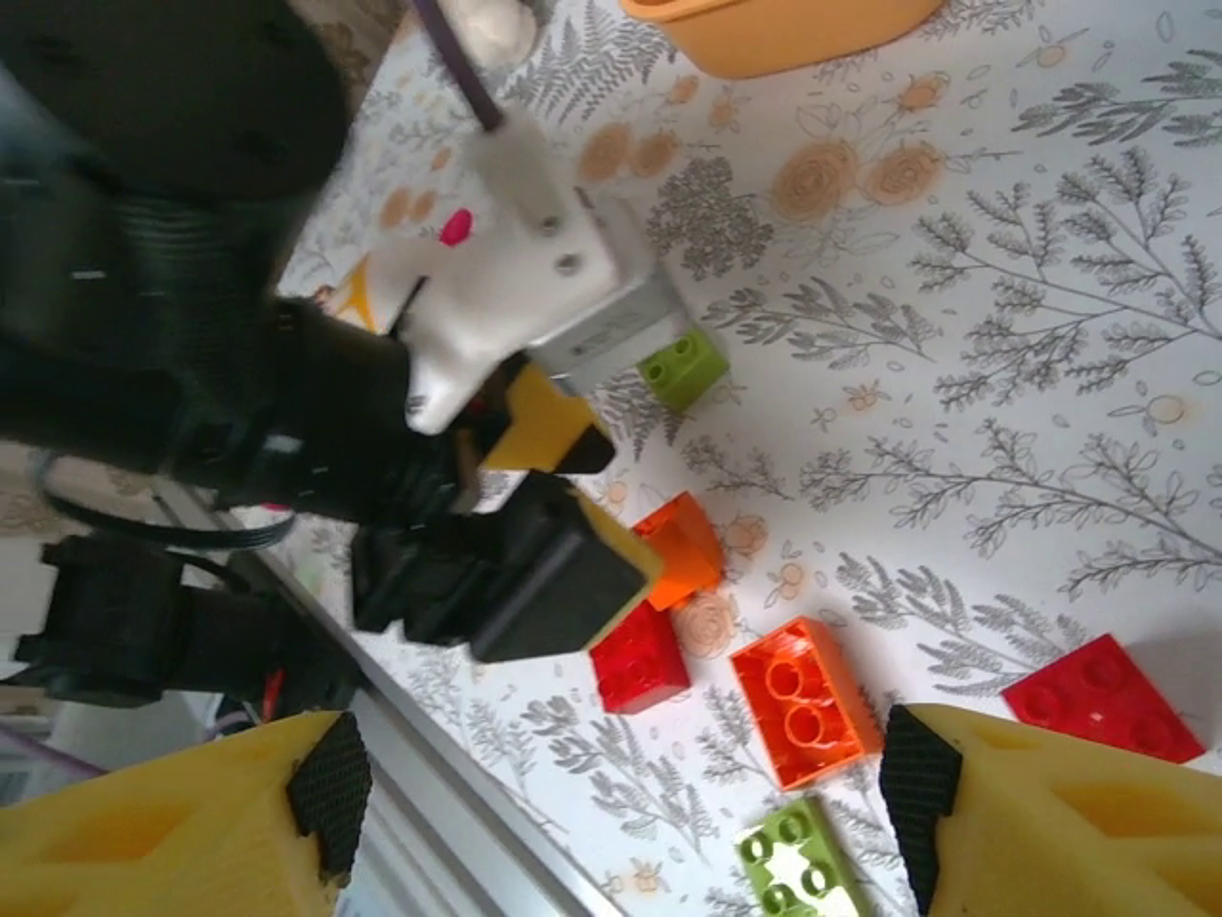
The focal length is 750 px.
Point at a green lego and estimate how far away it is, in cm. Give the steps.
Location: (680, 371)
Endpoints: (653, 392), (714, 346)
Size in the image = √((714 - 653)² + (392 - 346)²) = 76 px
Actual size ≈ 3.3 cm
Distance from the camera = focal length · actual size / size in the image = 750 · 3.3 / 76 = 32.6 cm
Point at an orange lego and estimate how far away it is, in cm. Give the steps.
Location: (799, 686)
Endpoints: (774, 631), (835, 770)
Size in the image = √((835 - 774)² + (770 - 631)²) = 152 px
Actual size ≈ 4.7 cm
Distance from the camera = focal length · actual size / size in the image = 750 · 4.7 / 152 = 23.2 cm
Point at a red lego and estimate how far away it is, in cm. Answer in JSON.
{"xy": [1093, 696], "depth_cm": 18.3}
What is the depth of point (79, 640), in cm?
36.9
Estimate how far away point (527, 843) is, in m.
0.323
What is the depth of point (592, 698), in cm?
32.4
